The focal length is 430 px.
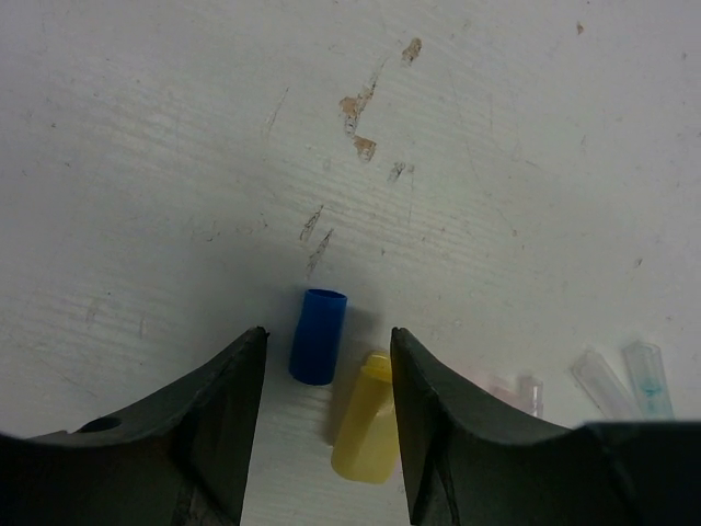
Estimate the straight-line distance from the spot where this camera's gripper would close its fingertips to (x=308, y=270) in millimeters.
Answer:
25

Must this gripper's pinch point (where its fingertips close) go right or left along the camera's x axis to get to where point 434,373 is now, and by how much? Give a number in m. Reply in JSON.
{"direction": "right", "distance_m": 0.027}

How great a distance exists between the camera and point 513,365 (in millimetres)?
179

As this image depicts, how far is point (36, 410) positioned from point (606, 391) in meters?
0.23

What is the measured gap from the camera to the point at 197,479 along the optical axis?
76 millimetres

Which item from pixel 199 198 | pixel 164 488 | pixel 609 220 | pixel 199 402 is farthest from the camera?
pixel 609 220

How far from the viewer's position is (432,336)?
0.17 m

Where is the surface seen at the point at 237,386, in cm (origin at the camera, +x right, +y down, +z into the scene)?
(-2.9, 2.9, 10.3)

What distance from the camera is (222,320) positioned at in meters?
0.15

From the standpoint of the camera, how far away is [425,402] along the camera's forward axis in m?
0.09

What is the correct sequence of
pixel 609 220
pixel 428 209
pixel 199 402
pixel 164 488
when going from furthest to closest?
pixel 609 220, pixel 428 209, pixel 199 402, pixel 164 488

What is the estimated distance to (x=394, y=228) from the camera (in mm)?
157

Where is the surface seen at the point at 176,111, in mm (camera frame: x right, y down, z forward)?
(-57, -49, 134)

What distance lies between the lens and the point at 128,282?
0.452ft

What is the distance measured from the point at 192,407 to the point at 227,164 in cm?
8.5

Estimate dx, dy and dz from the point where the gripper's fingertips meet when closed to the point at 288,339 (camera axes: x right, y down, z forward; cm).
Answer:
(-1.7, 0.2, 0.5)

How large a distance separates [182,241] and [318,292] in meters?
0.05

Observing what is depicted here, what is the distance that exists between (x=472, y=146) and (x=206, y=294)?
110 mm

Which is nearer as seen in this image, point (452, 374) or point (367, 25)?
point (452, 374)

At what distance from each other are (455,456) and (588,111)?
0.522 ft

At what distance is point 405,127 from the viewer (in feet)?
0.50

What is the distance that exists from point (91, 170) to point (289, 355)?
0.288ft

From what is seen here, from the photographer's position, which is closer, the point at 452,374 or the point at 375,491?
the point at 452,374

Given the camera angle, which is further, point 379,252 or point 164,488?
point 379,252

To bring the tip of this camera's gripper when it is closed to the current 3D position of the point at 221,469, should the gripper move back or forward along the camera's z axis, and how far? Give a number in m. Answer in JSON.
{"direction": "back", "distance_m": 0.057}

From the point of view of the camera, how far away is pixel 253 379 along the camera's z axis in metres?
0.12

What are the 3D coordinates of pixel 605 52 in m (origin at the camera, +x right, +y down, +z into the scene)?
(0.099, -0.085, 0.168)
